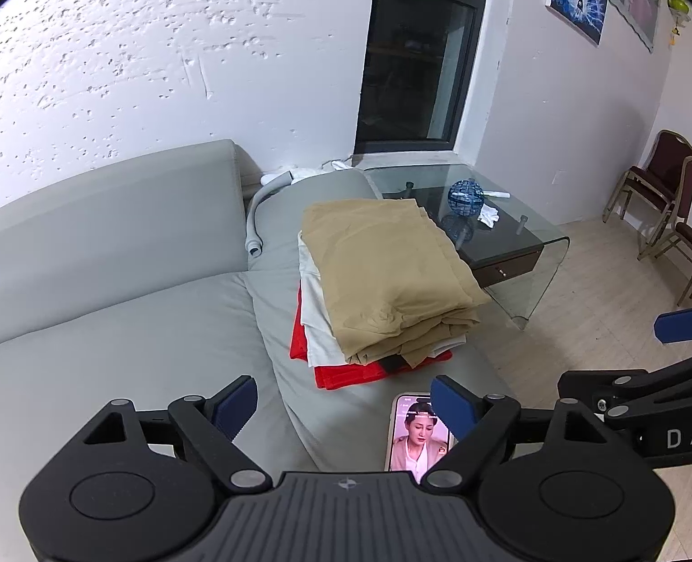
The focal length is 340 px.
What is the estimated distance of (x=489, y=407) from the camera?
0.297 ft

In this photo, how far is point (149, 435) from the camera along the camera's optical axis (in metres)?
0.08

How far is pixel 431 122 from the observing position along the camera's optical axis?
1060mm

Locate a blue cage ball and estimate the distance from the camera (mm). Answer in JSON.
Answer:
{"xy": [466, 195], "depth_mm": 812}

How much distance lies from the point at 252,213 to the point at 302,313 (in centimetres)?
34.3

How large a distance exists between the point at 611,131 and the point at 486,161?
127.8 cm

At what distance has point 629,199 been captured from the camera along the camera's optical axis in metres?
2.06

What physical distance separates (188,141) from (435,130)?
0.84 metres

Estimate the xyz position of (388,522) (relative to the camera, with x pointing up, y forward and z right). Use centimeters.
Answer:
(-4.2, 4.6, 0.7)

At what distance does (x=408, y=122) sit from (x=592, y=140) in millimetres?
1307

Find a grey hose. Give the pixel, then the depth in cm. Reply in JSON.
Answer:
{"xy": [251, 219], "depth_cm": 68.9}

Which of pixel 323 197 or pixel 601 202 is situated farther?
pixel 601 202

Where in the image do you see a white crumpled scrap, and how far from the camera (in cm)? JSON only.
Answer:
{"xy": [488, 215], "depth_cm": 80.7}

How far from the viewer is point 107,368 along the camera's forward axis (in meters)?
0.43

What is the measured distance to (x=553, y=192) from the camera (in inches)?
60.78

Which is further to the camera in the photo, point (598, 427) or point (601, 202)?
point (601, 202)

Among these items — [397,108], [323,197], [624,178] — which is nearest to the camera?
[323,197]

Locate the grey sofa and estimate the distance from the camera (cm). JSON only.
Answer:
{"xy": [118, 336], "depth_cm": 48.7}

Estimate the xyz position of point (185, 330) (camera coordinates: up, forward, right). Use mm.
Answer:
(-83, 519, -275)

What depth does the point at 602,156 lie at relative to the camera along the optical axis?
1569 millimetres

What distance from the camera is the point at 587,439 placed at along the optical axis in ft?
0.22
